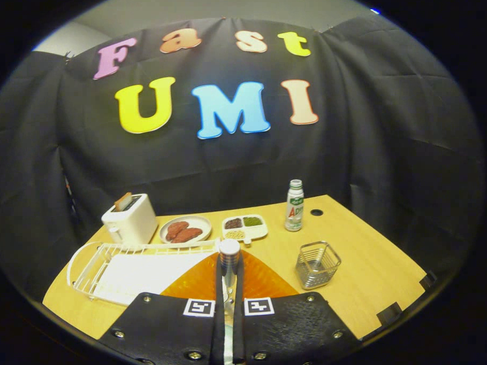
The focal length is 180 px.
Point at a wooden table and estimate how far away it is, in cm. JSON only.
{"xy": [367, 269], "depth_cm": 28.5}
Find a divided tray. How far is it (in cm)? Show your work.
Position in the image: (245, 227)
Edges: (222, 232), (266, 227)
Apparent size = √((266 - 222)² + (232 - 227)²) = 44 px
True size ≈ 15.2 cm
Distance = focal length · true size / apparent size = 180 · 15.2 / 44 = 62.2 cm
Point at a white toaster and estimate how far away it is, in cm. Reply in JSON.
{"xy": [130, 219], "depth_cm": 46.1}
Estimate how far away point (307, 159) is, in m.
0.867
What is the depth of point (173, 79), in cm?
67.0
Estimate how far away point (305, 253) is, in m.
0.351
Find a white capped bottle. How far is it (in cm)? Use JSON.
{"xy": [229, 257], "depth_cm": 10.6}
